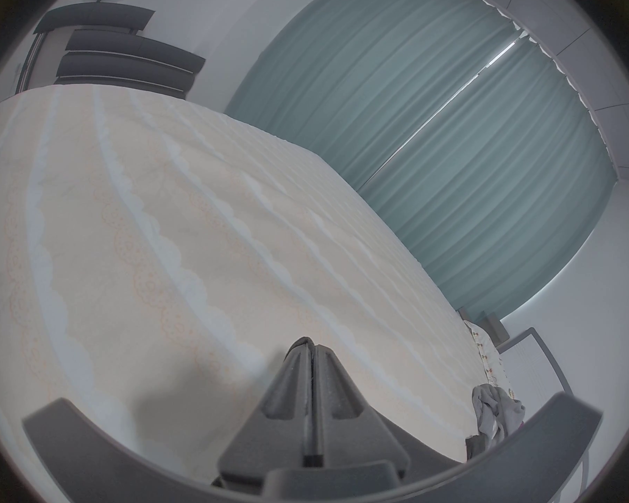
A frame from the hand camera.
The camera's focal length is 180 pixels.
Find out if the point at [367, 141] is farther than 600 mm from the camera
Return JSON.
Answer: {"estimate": true}
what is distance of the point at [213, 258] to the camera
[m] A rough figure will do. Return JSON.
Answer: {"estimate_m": 0.13}
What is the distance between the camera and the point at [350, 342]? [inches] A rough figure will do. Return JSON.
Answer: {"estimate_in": 7}
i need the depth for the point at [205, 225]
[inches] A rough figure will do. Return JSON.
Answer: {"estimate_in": 6}
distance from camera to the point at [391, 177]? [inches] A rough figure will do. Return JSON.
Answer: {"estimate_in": 48}
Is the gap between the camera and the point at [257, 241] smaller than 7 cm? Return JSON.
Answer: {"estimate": false}
